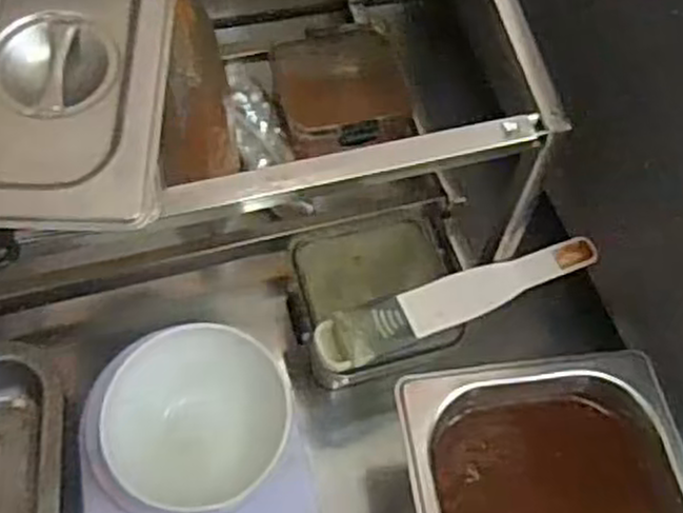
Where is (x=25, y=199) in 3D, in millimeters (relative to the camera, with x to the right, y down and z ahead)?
(-147, -28, 372)

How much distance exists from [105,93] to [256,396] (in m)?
0.23

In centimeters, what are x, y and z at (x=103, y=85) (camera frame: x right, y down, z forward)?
(-12.1, -8.8, 39.8)

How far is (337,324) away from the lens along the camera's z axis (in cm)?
52.3

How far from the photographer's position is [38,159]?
0.38m

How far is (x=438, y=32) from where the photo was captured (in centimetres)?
77.1

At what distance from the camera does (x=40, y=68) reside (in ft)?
1.29

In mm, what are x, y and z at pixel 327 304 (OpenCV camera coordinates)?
(-11, 33, 625)

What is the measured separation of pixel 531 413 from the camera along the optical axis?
515 millimetres

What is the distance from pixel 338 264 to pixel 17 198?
0.962 ft

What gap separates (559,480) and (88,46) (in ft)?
1.21

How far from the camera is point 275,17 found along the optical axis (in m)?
0.76

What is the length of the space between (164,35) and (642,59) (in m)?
0.35

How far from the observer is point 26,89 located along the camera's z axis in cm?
38.8

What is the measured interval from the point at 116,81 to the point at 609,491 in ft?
1.19

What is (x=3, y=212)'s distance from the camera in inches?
14.58

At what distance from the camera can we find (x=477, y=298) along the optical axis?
547 mm
